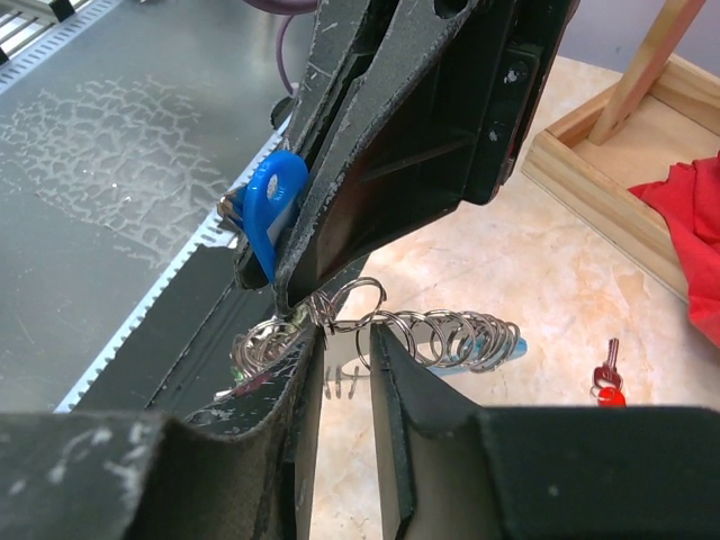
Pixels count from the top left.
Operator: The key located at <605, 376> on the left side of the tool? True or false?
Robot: false
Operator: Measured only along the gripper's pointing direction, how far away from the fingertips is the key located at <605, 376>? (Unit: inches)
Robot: around 3.7 in
